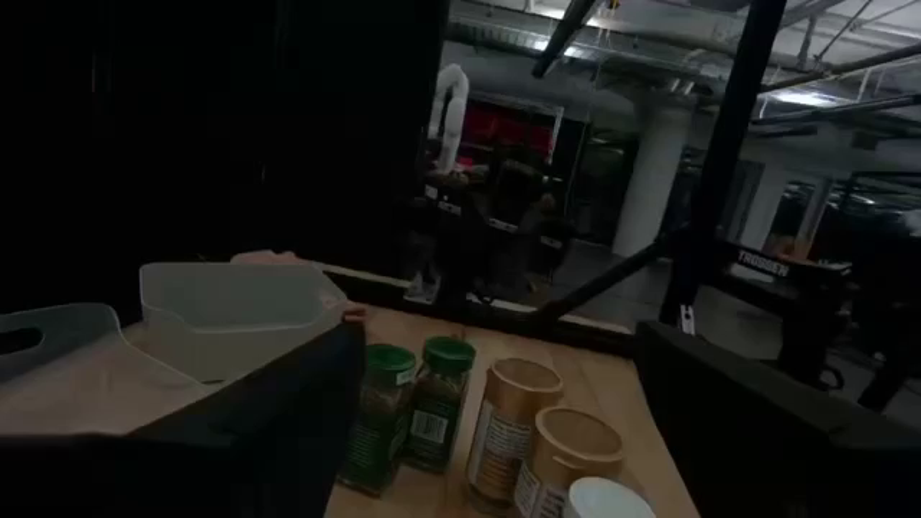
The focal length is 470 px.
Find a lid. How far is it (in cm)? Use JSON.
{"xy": [449, 354], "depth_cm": 38.0}
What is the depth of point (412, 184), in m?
1.372
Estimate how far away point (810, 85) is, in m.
4.266
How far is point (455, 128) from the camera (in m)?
2.696
